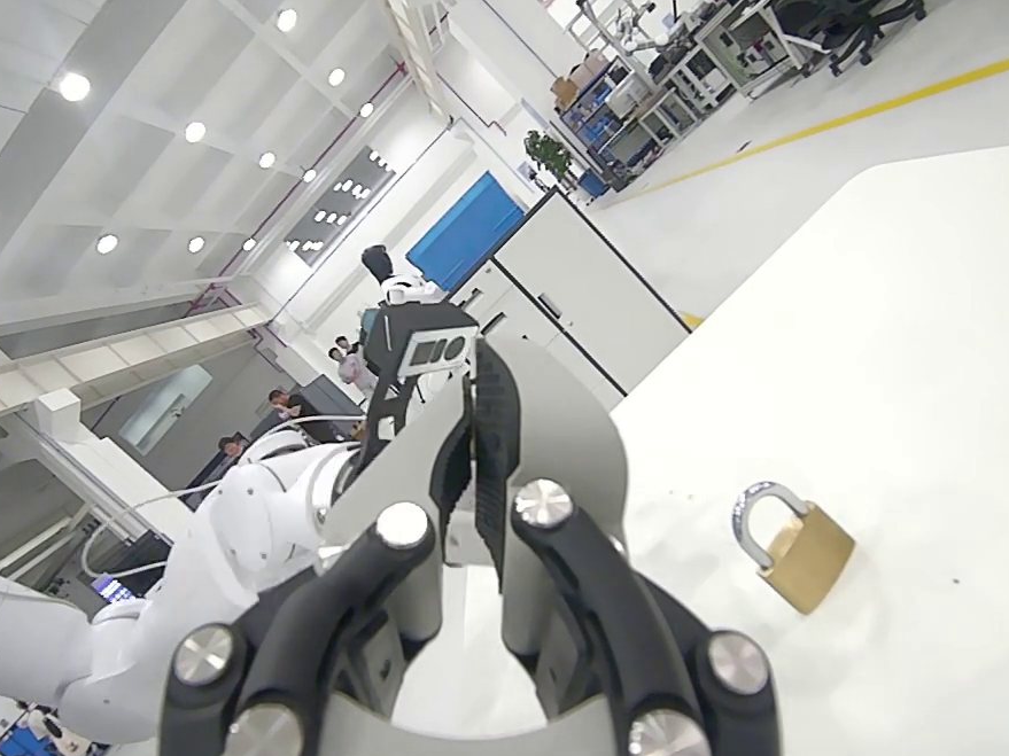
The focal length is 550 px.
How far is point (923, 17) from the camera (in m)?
2.91
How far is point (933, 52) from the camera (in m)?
2.47
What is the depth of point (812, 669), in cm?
23.7
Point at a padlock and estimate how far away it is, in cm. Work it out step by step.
Location: (806, 556)
Endpoints: (759, 572), (819, 507)
Span in the image = √((819 - 759)² + (572 - 507)²) = 88 px
True span ≈ 4.3 cm
Depth = focal length · true span / span in the image = 550 · 4.3 / 88 = 26.9 cm
